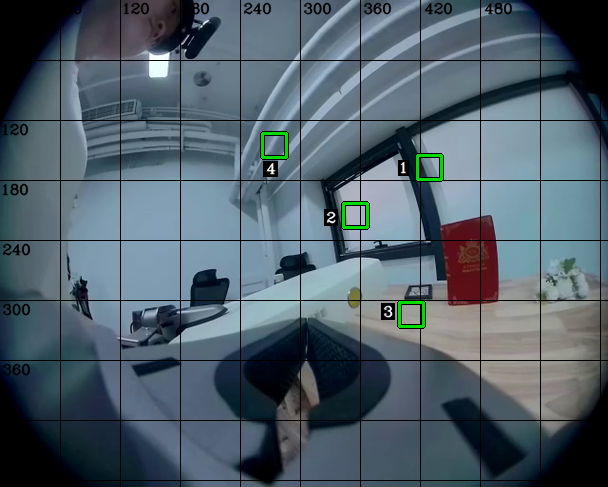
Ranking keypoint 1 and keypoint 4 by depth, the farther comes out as keypoint 4.
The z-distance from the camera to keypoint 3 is 39 cm.
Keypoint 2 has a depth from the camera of 134 cm.
